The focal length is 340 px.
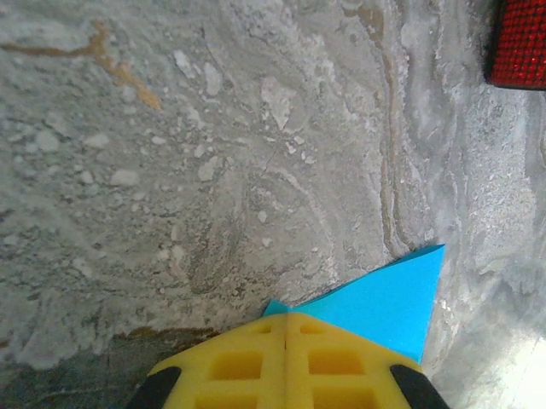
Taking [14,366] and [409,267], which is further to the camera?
[409,267]

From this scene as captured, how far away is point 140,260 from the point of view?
0.212 feet

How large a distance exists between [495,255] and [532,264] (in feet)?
0.26

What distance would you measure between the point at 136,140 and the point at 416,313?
0.13m

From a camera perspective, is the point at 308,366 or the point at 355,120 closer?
the point at 308,366

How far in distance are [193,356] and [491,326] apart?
0.721 ft

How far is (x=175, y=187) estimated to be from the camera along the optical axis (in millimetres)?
65

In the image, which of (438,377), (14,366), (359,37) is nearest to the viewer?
(14,366)

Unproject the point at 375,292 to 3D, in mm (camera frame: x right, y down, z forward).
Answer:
(34, 31, 117)

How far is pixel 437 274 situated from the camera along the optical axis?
0.456 feet

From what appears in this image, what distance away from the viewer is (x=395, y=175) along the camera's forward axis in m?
0.11

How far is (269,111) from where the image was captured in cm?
7.2

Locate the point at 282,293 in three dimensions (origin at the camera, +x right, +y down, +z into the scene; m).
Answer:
(0.002, 0.024, 0.091)

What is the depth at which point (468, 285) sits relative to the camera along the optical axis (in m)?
0.17

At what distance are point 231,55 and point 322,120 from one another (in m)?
0.03

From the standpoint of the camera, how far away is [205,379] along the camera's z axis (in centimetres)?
6.0

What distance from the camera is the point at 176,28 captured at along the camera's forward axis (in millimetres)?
57
